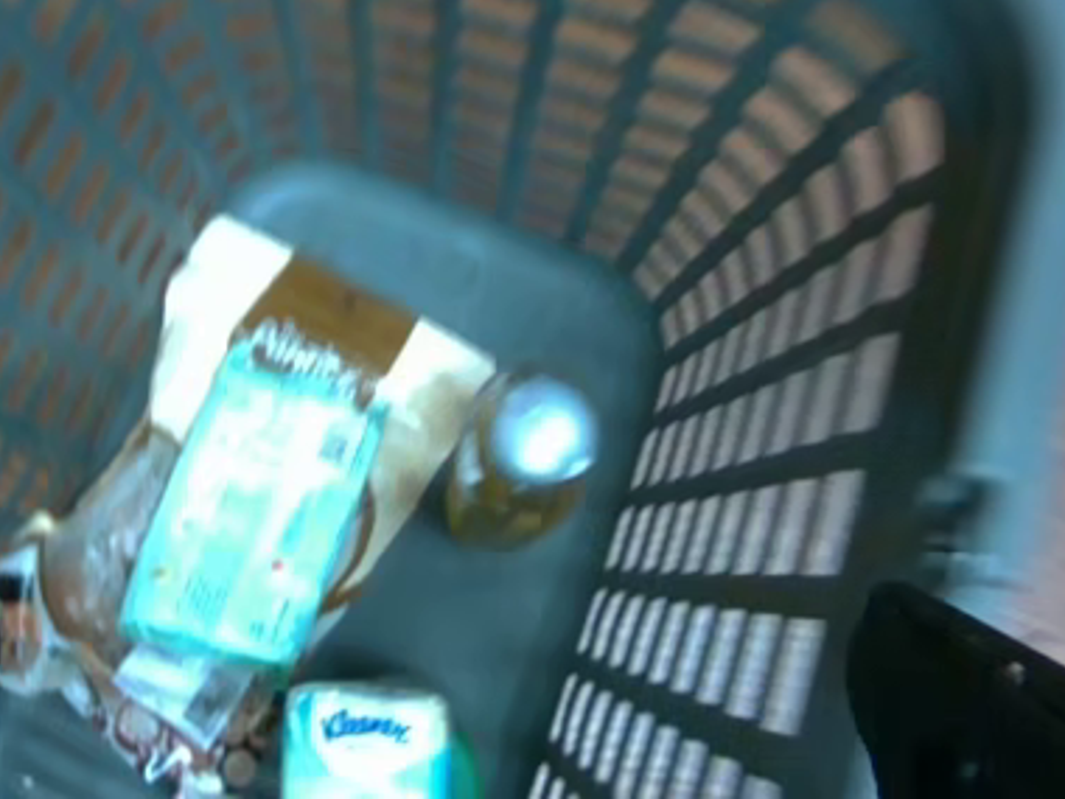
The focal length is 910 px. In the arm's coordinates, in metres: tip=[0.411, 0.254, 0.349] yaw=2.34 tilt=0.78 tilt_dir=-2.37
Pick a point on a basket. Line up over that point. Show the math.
Basket: pixel (646, 65)
Spot straight below the gripper: (405, 607)
Error right in the image ≈ 0.079 m
Error up in the image ≈ 0.173 m
Image right, in the arm's axes = (cos(yaw), sin(yaw)) = (cos(2.34), sin(2.34)) = (-0.696, 0.718)
Image up, in the arm's axes = (-sin(yaw), cos(yaw)) = (-0.718, -0.696)
Move = error right × image right + error up × image up = 0.079 × (-0.696, 0.718) + 0.173 × (-0.718, -0.696) = (-0.179, -0.064) m
Goal = tip + move = (0.411, 0.254) + (-0.179, -0.064) = (0.232, 0.190) m
Length of the move = √((-0.179)² + (-0.064)²) = 0.190 m
Lined up before the move (within 0.02 m)? 0.190 ≥ 0.02, so no
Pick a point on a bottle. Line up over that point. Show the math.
Bottle: pixel (528, 447)
Spot straight below the gripper: (405, 607)
Error right in the image ≈ 0.035 m
Error up in the image ≈ 0.044 m
Image right, in the arm's axes = (cos(yaw), sin(yaw)) = (cos(2.34), sin(2.34)) = (-0.696, 0.718)
Image up, in the arm's axes = (-sin(yaw), cos(yaw)) = (-0.718, -0.696)
Move = error right × image right + error up × image up = 0.035 × (-0.696, 0.718) + 0.044 × (-0.718, -0.696) = (-0.056, -0.005) m
Goal = tip + move = (0.411, 0.254) + (-0.056, -0.005) = (0.355, 0.249) m
Length of the move = √((-0.056)² + (-0.005)²) = 0.056 m
Lined up before the move (within 0.02 m)? 0.056 ≥ 0.02, so no
